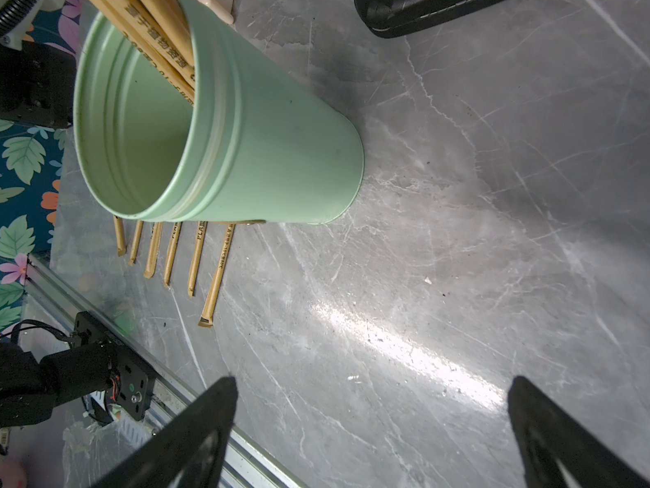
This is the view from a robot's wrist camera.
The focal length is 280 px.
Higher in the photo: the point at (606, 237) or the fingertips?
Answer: the point at (606, 237)
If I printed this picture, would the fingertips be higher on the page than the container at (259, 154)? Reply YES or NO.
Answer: NO
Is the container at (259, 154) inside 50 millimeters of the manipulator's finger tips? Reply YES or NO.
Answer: NO
